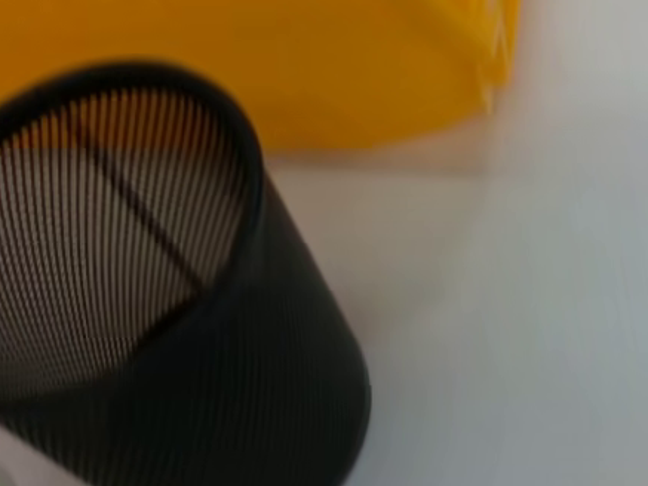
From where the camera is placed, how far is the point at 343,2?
0.236 metres

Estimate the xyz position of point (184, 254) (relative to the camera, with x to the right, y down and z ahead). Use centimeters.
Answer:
(-3.8, 0.3, 24.9)

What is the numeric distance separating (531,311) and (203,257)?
3.70 inches

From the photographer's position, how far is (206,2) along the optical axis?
24.4 centimetres

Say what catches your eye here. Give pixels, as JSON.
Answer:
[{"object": "pen holder", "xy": [137, 354]}]

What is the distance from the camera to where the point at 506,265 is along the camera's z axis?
267 mm

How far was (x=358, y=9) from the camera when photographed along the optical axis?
9.36 inches

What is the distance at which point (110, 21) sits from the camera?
258 millimetres

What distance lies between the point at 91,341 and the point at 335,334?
66 millimetres

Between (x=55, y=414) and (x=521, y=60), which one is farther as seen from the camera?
(x=521, y=60)

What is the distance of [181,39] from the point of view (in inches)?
10.25

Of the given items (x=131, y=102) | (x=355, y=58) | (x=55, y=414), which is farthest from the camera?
(x=355, y=58)

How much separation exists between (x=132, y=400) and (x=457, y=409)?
0.358 feet

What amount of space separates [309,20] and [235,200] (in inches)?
2.24

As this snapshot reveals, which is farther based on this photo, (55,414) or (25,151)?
(25,151)

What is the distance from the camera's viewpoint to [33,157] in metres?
0.216

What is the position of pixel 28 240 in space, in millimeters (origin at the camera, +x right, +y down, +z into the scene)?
(-71, -1, 222)

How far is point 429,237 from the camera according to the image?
279 millimetres
